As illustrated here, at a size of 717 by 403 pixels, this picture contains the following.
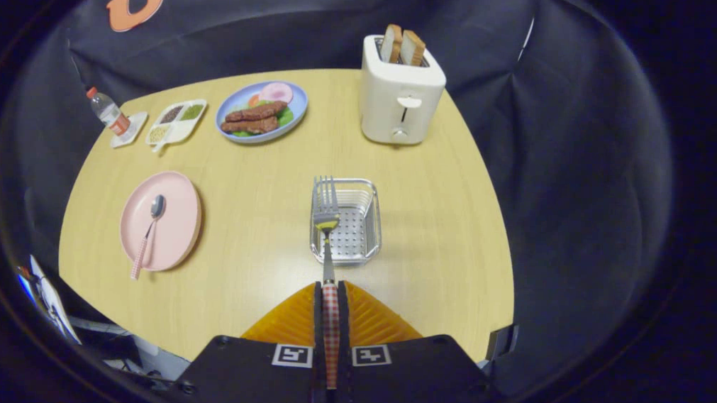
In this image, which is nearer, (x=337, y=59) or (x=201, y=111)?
(x=201, y=111)

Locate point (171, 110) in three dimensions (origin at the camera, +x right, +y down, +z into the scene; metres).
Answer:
(-0.503, -0.278, 0.414)

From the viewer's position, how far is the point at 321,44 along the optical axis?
542 millimetres

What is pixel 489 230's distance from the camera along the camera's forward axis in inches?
13.48

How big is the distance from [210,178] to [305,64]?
542 millimetres

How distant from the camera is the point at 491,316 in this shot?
0.873 ft

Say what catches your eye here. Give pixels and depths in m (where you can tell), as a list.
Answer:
- white toaster (401, 96): 0.302 m
- white divided tray (178, 121): 0.394 m
- wooden table (253, 266): 0.293 m
- pink plate (179, 209): 0.310 m
- spoon (149, 230): 0.281 m
- small bottle (108, 113)

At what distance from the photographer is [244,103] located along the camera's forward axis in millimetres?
435

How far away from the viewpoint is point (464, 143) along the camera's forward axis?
442 millimetres

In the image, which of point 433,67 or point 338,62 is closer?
point 433,67

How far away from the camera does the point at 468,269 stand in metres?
0.31

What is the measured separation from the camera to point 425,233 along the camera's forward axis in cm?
33.7

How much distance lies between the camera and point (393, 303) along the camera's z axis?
28.2cm

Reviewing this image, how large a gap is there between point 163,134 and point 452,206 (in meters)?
0.65

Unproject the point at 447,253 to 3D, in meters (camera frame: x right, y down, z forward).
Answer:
(0.136, 0.091, 0.321)

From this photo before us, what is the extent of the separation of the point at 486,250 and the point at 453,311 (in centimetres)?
12.5

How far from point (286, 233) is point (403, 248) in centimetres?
17.3

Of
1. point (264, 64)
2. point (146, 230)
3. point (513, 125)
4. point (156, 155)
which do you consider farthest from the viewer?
point (513, 125)
